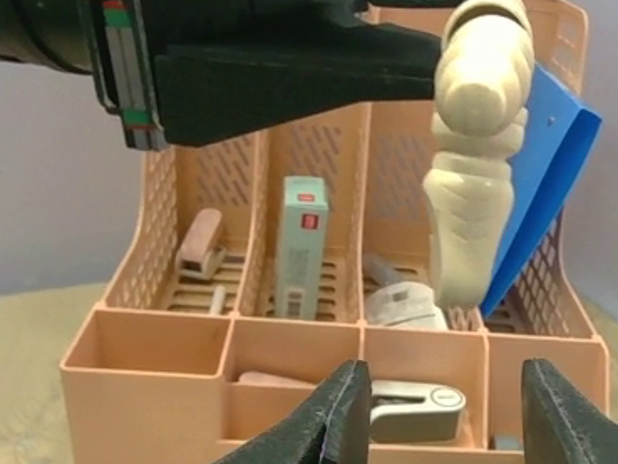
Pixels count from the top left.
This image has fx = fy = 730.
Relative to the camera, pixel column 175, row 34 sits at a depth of 18cm.
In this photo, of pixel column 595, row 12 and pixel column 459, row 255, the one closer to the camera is pixel column 459, row 255.
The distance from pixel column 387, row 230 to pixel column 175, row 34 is 53cm.
